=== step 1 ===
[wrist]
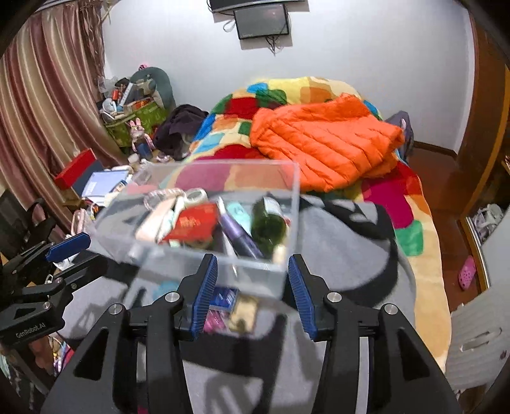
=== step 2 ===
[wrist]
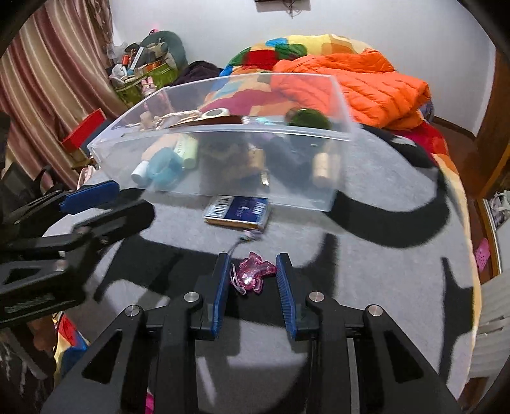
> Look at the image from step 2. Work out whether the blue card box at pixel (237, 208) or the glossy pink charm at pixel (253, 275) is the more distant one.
the blue card box
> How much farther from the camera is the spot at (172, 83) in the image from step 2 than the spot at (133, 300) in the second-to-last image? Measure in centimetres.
65.9 centimeters
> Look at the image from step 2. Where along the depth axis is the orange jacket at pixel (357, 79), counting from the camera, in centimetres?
35.6 centimeters
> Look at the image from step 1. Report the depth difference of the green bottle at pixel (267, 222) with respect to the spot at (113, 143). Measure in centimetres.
-130.9 centimeters
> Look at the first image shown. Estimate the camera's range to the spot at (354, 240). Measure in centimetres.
22.3 centimeters
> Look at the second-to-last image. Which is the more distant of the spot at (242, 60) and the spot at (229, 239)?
the spot at (242, 60)
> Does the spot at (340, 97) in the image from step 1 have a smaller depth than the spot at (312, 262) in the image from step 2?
no
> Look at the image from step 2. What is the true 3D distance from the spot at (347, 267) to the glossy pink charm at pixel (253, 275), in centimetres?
6.5 centimeters
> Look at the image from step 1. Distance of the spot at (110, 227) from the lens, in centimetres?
23.3 centimeters
